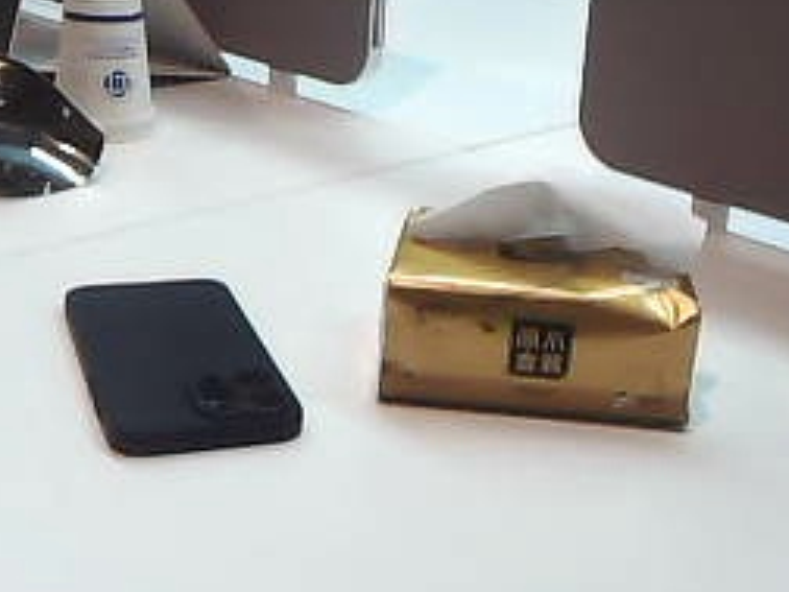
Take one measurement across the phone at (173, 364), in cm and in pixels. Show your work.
Physical size ≈ 8.0 cm
Edges: (85, 373), (268, 355)
Apparent size = √((268 − 85)² + (373 − 355)²) = 184 px
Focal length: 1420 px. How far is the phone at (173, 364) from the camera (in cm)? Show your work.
Distance = focal length × physical size / apparent size = 1420 × 8.0 / 184 = 61.7 cm
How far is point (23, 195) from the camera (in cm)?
85.4
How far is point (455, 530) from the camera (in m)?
0.52
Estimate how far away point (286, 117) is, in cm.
107.2
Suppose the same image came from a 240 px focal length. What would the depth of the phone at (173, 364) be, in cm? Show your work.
Distance = focal length × physical size / apparent size = 240 × 8.0 / 184 = 10.4 cm
